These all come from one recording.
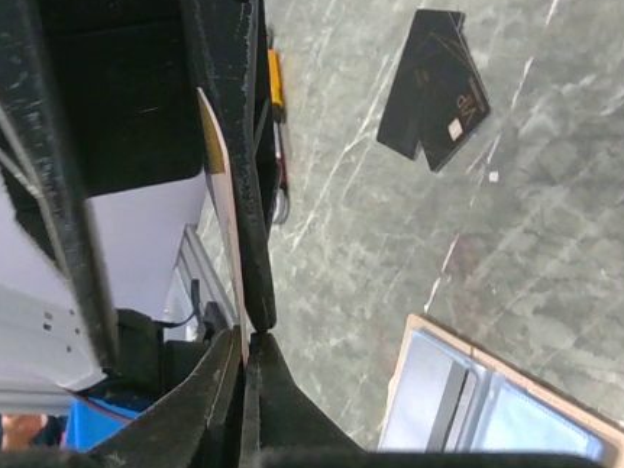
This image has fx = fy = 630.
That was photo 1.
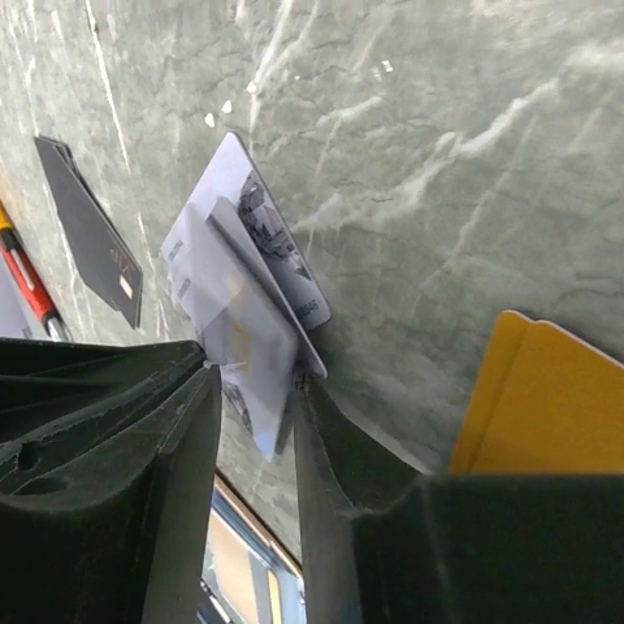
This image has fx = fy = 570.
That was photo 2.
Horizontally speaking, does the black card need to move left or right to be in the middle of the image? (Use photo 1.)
left

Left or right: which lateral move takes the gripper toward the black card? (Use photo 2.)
left

